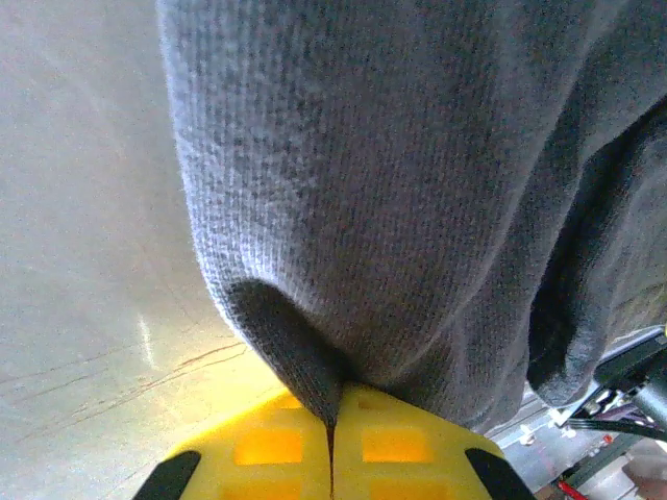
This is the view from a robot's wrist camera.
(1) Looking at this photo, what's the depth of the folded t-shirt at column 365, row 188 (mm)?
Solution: 58 mm
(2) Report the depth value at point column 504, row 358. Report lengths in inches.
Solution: 4.1 in
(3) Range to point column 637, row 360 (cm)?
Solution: 30.0 cm
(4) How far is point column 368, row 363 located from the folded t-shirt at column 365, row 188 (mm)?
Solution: 38 mm
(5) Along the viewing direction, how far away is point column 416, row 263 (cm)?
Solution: 6.8 cm
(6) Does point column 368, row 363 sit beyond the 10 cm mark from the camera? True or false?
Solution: false
